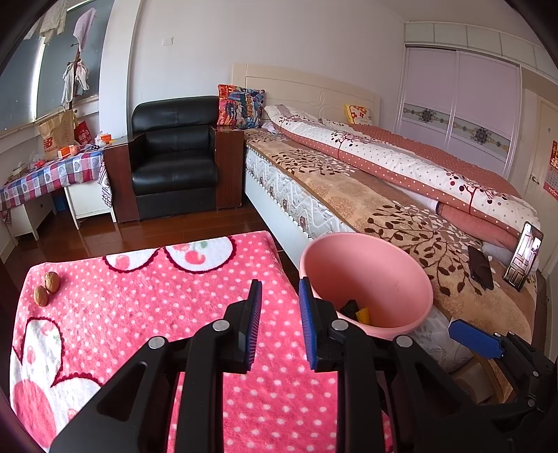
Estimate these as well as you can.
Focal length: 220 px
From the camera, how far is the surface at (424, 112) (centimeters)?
Depth: 206.1 centimeters.
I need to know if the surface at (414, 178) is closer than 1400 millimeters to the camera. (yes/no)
Yes.
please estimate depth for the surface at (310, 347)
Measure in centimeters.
I'd say 7.3 centimeters.
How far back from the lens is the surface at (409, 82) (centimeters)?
It's roughly 208.8 centimeters from the lens.
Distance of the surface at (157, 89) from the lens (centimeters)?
Maybe 133.1 centimeters.
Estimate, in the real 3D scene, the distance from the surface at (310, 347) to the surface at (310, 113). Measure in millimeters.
I'd say 2181 millimeters.
